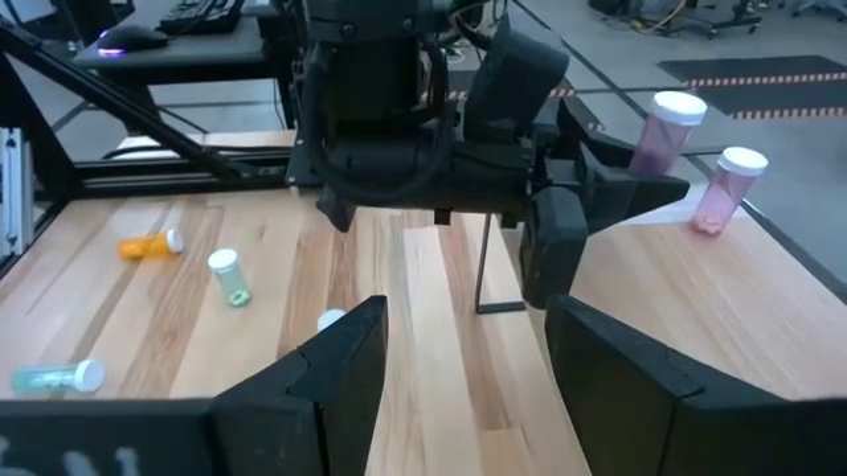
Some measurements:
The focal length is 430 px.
(1) Which is farther out, the pink bottle seen at (743, 164) or the small orange bottle seen at (156, 245)?
A: the pink bottle
B: the small orange bottle
Solution: B
